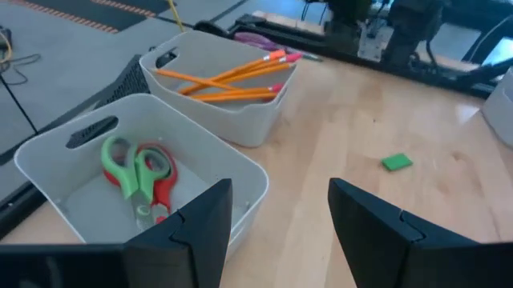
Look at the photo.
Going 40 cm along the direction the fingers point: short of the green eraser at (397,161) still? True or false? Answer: false
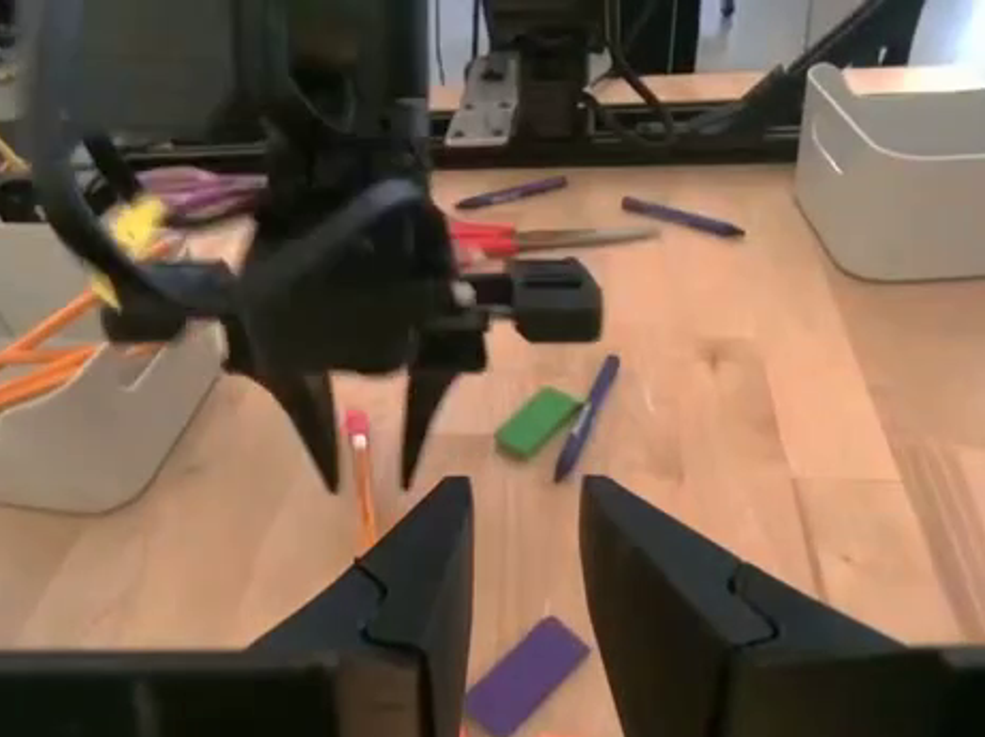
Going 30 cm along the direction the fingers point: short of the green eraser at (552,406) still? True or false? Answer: false
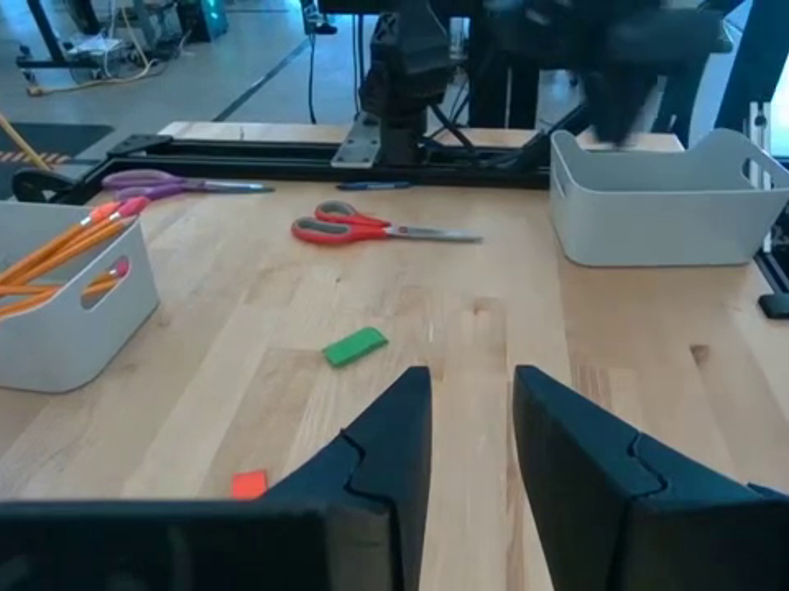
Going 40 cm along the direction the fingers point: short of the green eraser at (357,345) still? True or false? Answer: false
